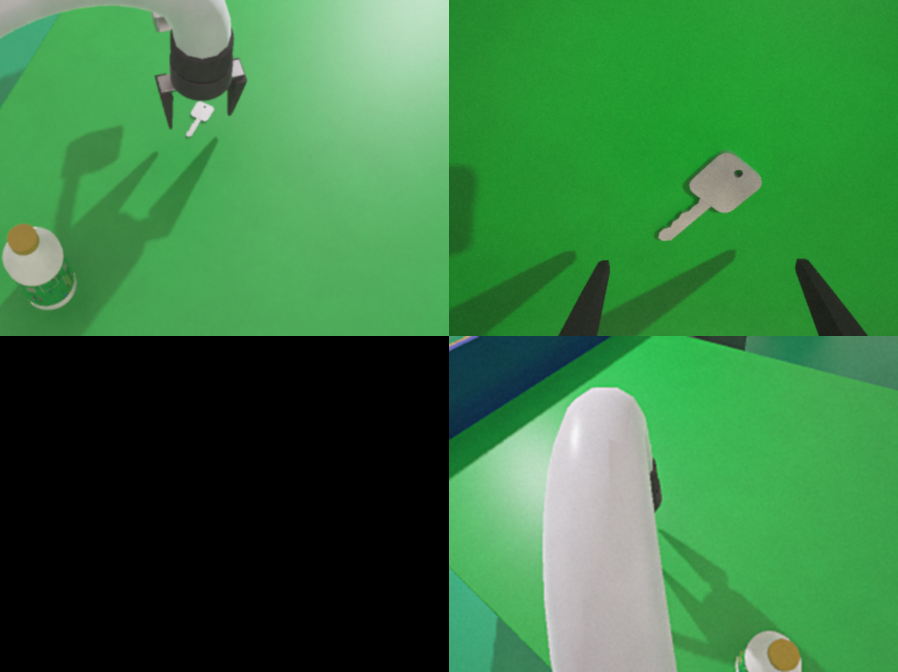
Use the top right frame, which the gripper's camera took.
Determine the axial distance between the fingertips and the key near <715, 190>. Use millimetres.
20 millimetres
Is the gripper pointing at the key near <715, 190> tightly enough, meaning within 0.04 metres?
yes
